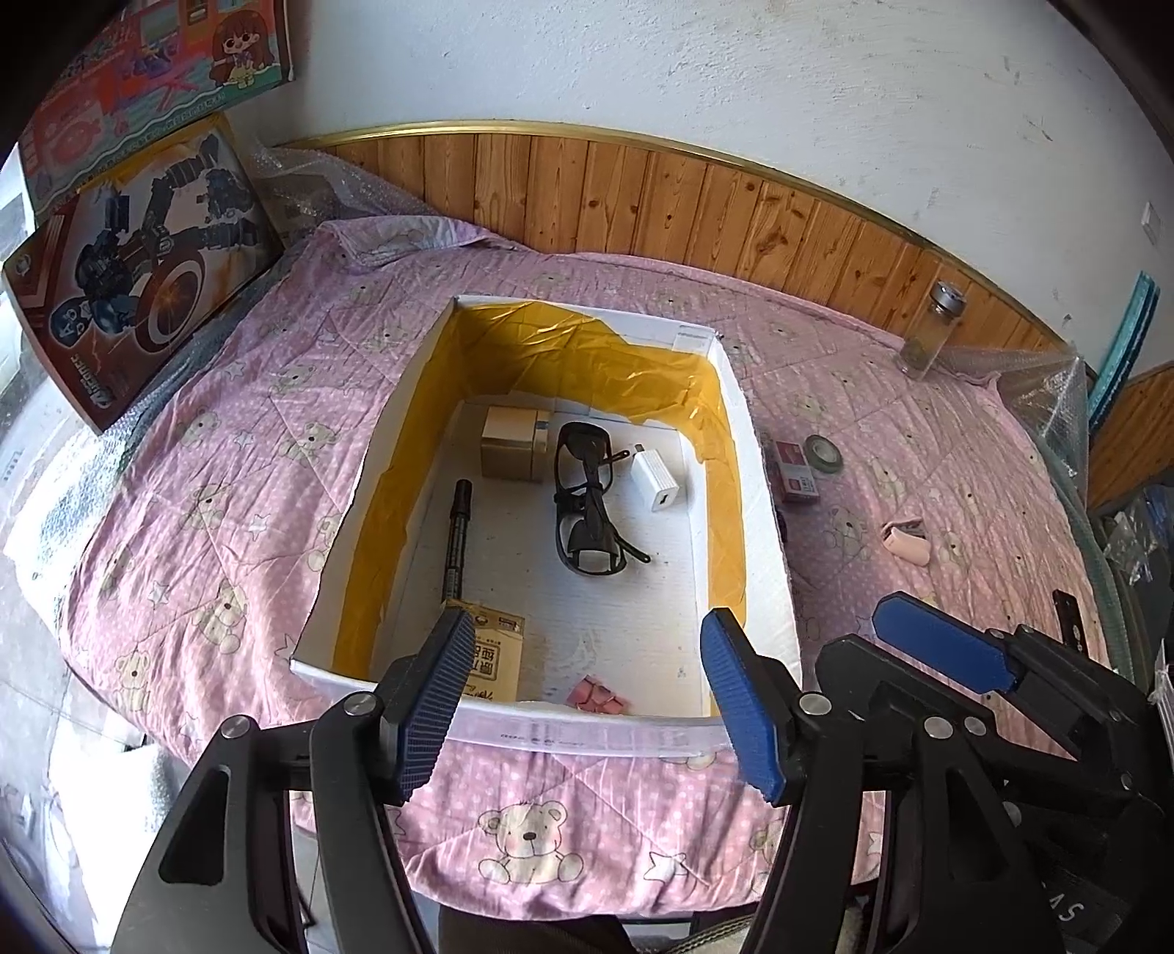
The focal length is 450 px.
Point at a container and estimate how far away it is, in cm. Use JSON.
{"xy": [943, 310], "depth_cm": 52.8}
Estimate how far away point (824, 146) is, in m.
0.47
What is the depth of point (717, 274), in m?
0.68
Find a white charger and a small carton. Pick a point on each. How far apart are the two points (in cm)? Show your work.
White charger: at (658, 488), depth ≈ 35.4 cm
Small carton: at (499, 630), depth ≈ 27.0 cm
Offset in the image plane ≈ 14.3 cm
Depth offset = 35.4 - 27.0 = 8.4 cm
Total distance = sqrt(offset in the image plane^2 + depth offset^2) = sqrt(14.3^2 + 8.4^2) = 16.6 cm
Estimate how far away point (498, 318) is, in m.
0.35
